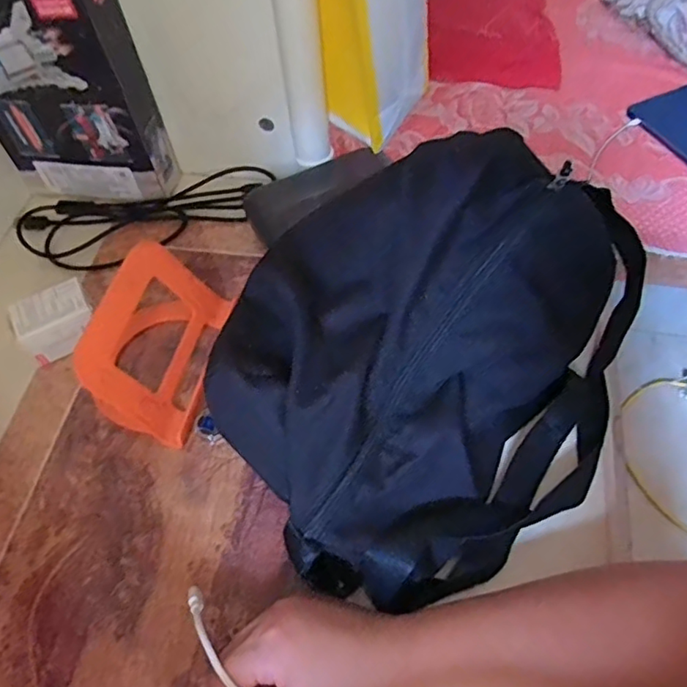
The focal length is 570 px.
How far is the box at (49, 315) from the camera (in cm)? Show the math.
Edge pixels: (15, 339), (90, 307)
Real span ≈ 6.8 cm
Apparent span = √((90 − 15)² + (339 − 307)²) = 82 px
Distance = focal length × real span / apparent span = 570 × 6.8 / 82 = 47.3 cm
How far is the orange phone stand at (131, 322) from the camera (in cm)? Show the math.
Edge pixels: (191, 272), (114, 423)
Real span ≈ 13.1 cm
Apparent span = √((191 − 114)² + (423 − 272)²) = 169 px
Distance = focal length × real span / apparent span = 570 × 13.1 / 169 = 44.2 cm
